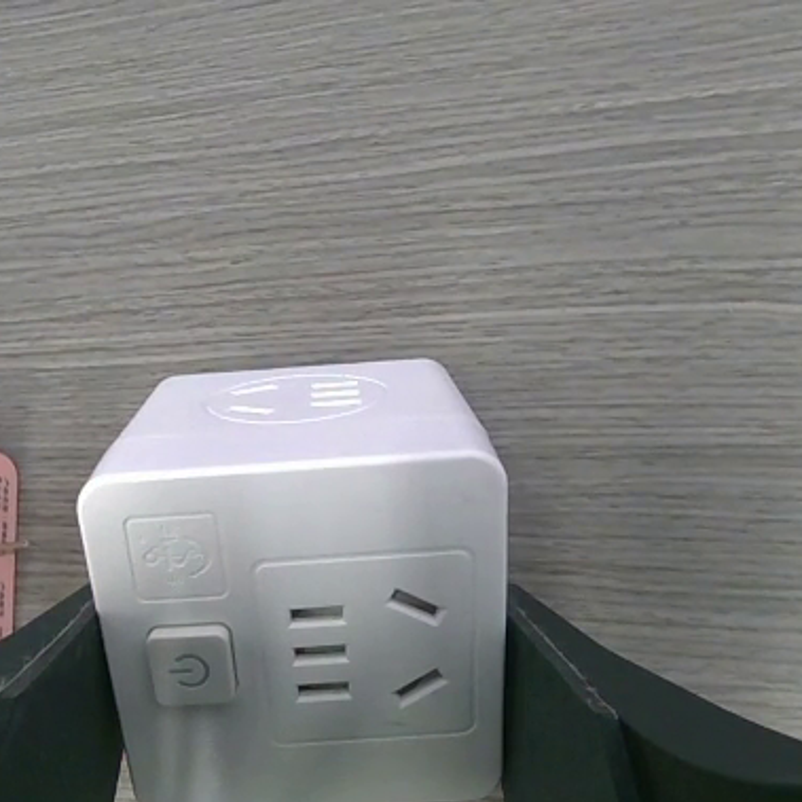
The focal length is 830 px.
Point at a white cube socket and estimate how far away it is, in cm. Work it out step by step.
Pixel: (293, 530)
Endpoints: (98, 604), (505, 575)
Span in the image = sqrt((505 - 98)^2 + (604 - 575)^2) = 408 px
True span: about 5.7 cm
Distance = focal length * true span / span in the image = 830 * 5.7 / 408 = 11.6 cm
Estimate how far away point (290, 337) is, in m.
0.208
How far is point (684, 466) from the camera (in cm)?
17.8
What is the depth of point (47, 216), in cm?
23.7
